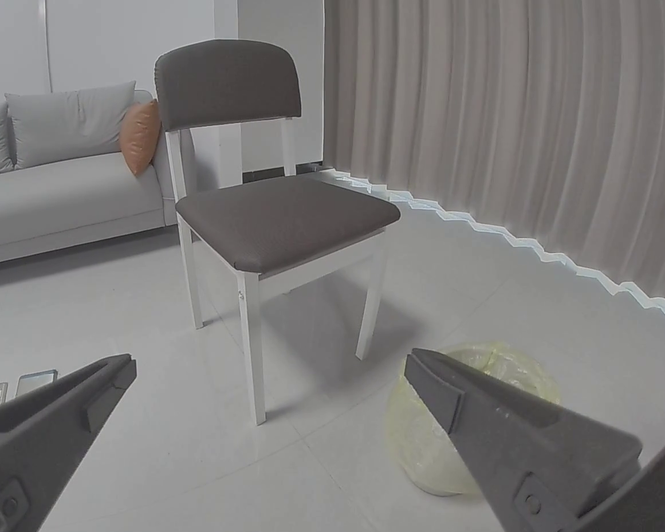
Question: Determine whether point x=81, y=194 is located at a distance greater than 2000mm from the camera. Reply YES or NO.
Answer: NO.

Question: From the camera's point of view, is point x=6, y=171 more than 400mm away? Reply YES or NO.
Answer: YES.

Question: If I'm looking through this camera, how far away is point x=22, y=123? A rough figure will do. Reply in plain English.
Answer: It's about 807mm away.

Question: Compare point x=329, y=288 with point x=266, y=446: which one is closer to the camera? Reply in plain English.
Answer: Point x=266, y=446, it seems.

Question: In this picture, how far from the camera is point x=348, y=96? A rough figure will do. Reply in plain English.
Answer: Looks like 2052mm.

